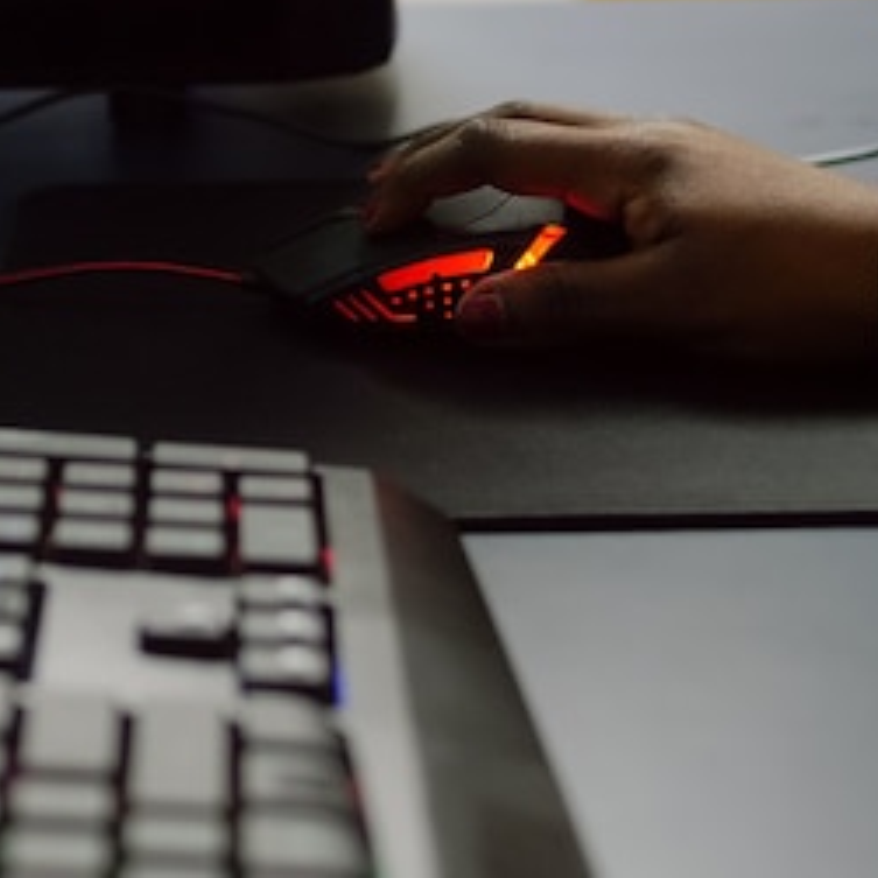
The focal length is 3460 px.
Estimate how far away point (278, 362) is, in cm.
116.9
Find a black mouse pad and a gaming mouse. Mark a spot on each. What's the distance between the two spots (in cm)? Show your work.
Black mouse pad: pixel (473, 393), depth ≈ 113.7 cm
Gaming mouse: pixel (425, 257), depth ≈ 117.7 cm
Gap in the image plane ≈ 4.7 cm
Depth gap = 117.7 − 113.7 = 4.0 cm
Total distance = √(gap in the image plane² + depth gap²) = √(4.7² + 4.0²) = 6.2 cm
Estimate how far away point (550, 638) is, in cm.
99.1
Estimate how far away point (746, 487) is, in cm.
106.6
